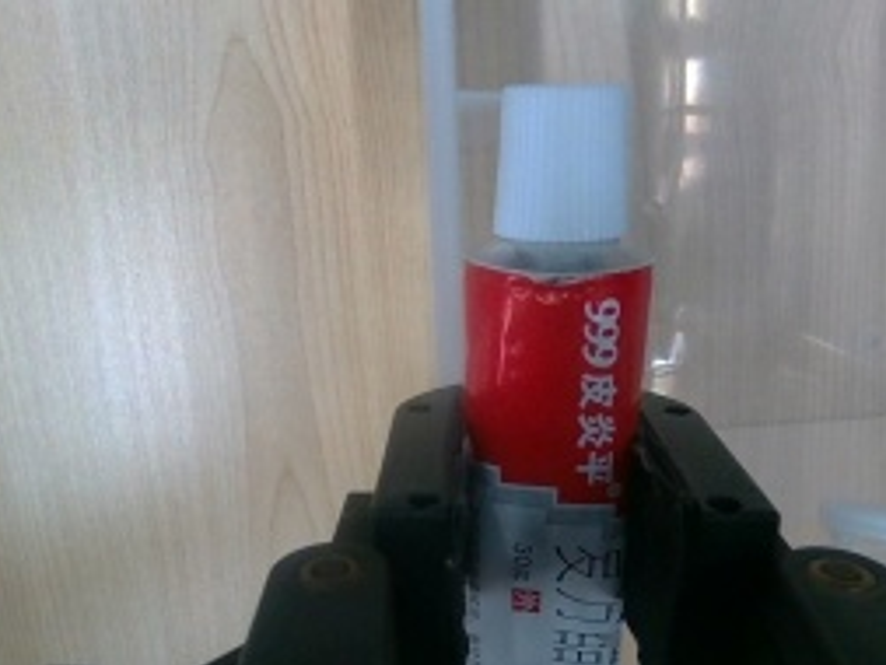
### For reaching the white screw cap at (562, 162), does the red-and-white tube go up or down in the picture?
up

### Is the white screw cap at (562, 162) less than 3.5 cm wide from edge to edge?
Yes.

